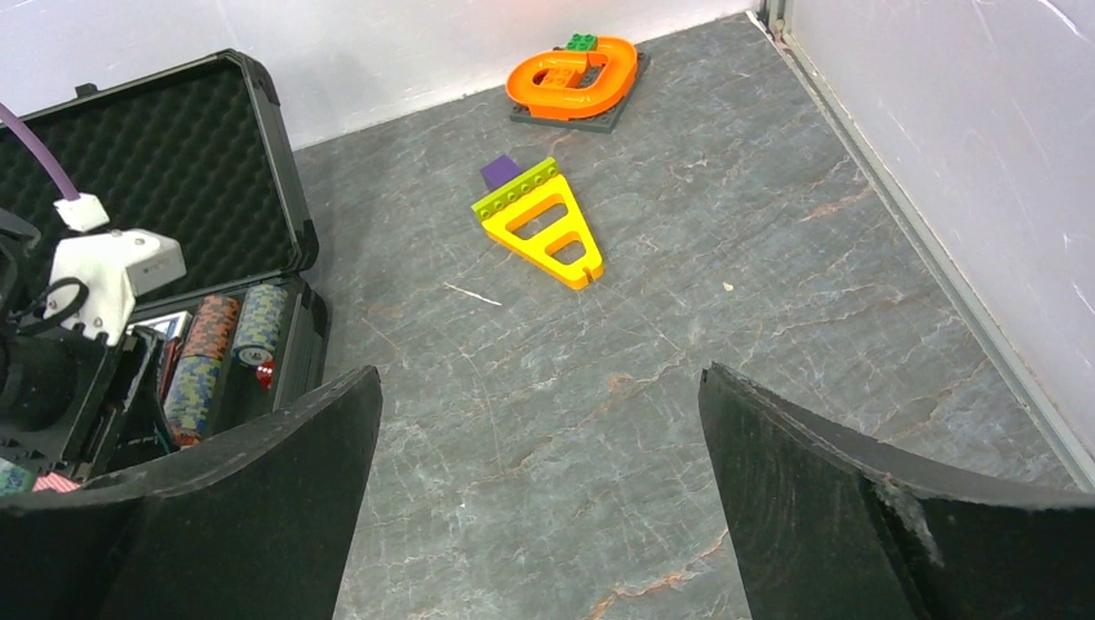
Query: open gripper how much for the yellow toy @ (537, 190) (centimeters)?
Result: Approx. 7.2 centimeters.
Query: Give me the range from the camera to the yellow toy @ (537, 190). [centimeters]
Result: Approx. 56.0 centimeters.
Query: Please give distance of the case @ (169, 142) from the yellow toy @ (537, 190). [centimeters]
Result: Approx. 35.9 centimeters.
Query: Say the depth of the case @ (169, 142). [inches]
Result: Approx. 21.1 inches.
